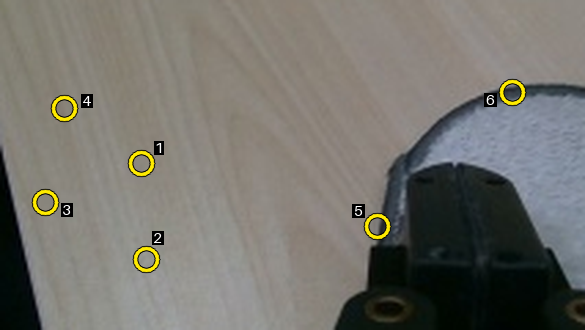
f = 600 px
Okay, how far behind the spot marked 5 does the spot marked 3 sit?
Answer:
Roughly 3.5 centimetres
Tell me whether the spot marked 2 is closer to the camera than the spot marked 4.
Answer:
Yes
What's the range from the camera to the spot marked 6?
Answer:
Roughly 16.1 centimetres
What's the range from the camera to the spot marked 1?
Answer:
Roughly 18.6 centimetres
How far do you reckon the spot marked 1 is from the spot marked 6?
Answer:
Roughly 11.0 centimetres
